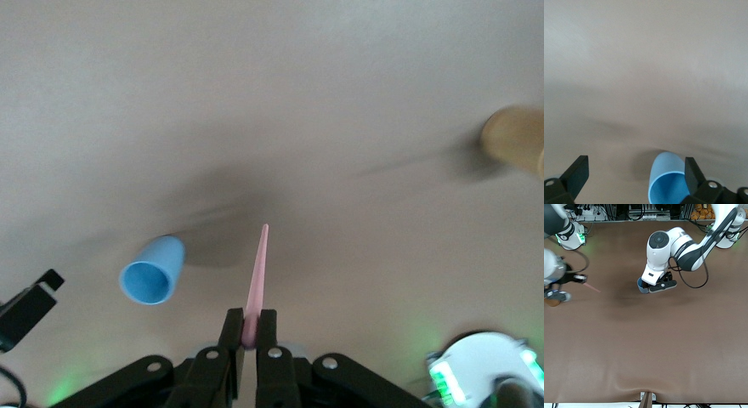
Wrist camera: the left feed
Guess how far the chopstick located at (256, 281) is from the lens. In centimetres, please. 19.6
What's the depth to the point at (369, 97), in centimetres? 46.9
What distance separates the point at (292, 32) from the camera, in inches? 17.3
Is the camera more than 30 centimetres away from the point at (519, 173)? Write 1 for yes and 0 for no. 1
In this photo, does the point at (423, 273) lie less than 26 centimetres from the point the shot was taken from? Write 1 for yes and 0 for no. 0
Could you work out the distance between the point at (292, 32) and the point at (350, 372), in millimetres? 441
